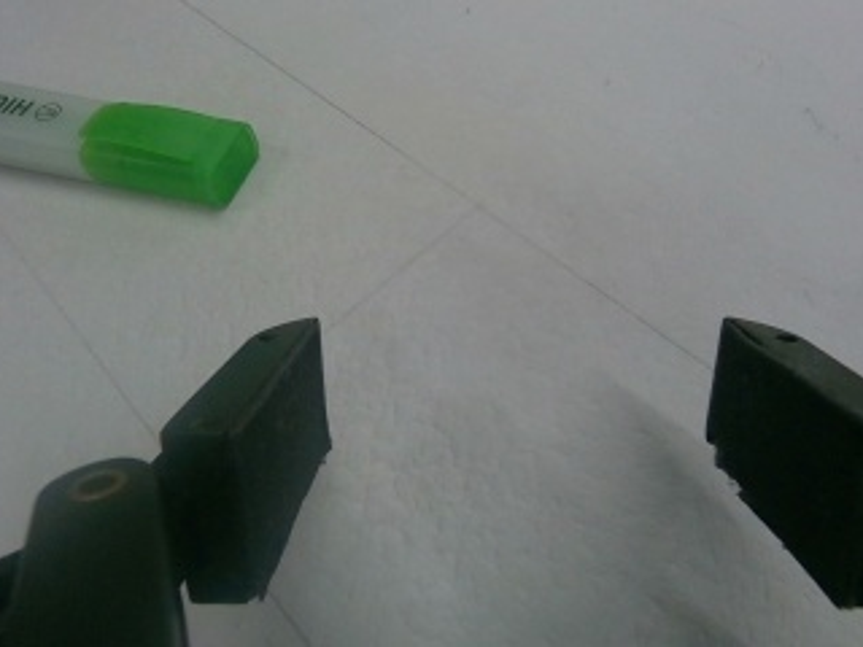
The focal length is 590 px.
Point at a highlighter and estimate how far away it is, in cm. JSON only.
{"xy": [84, 133], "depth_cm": 15.2}
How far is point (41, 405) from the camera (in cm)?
12.9
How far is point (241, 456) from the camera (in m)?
0.07
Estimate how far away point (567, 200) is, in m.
0.15
